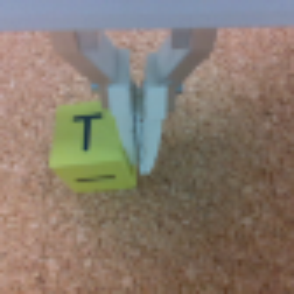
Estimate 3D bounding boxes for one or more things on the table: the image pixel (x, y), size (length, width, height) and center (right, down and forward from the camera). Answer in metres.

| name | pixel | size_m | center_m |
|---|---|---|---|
| yellow cube | [89, 155] | [0.033, 0.031, 0.042] | [-0.024, 0.003, 0.182] |

